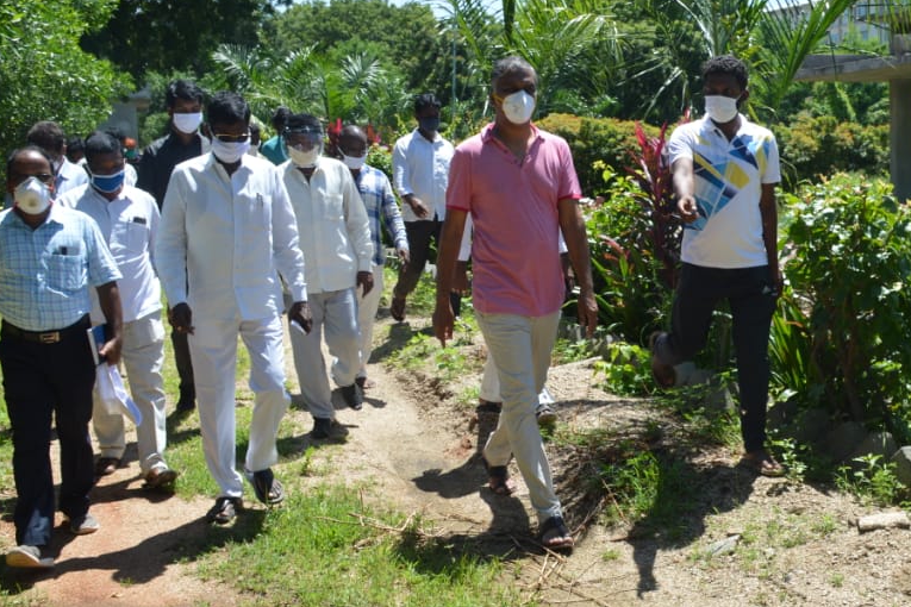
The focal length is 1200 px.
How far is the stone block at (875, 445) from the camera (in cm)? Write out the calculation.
Edge pixels: (858, 446), (897, 448)
True size ≈ 18.6 cm
Size in the image = √((897 - 858)² + (448 - 446)²) = 39 px
Depth = focal length · true size / size in the image = 1200 · 18.6 / 39 = 572.3 cm
